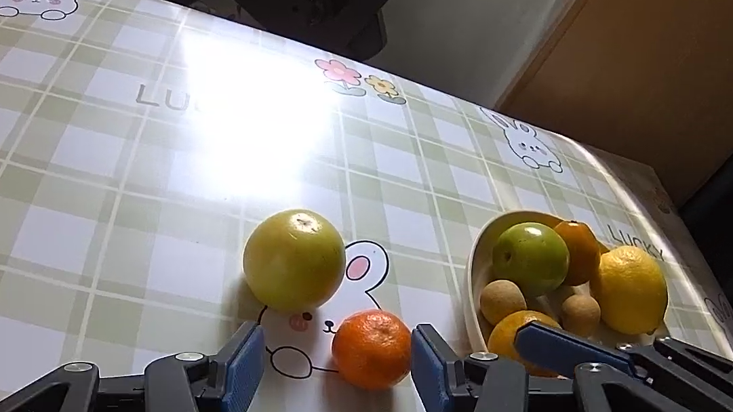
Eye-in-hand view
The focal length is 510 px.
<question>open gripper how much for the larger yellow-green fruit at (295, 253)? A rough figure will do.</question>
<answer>About 4 cm.</answer>
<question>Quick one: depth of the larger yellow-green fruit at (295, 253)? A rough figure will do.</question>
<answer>21 cm from the camera.</answer>
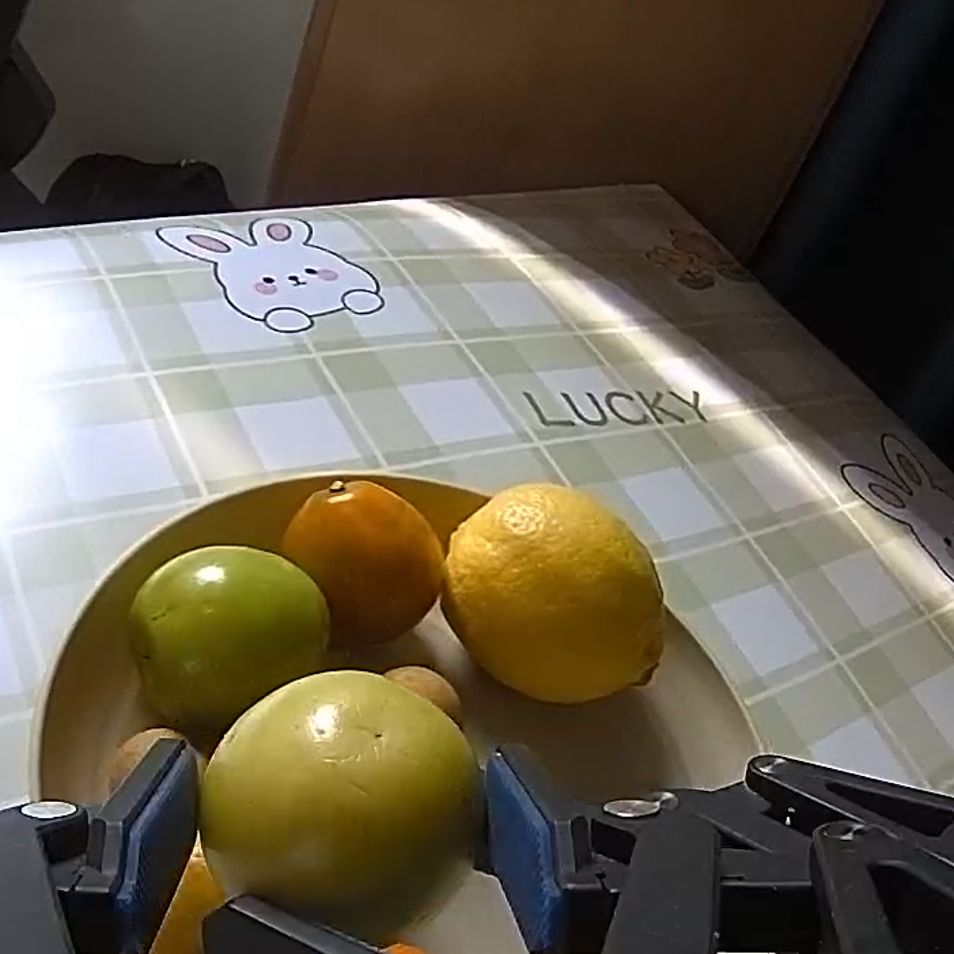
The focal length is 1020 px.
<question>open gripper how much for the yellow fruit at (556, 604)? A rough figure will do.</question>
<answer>About 6 cm.</answer>
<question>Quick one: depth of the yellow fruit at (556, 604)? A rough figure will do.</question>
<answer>25 cm from the camera.</answer>
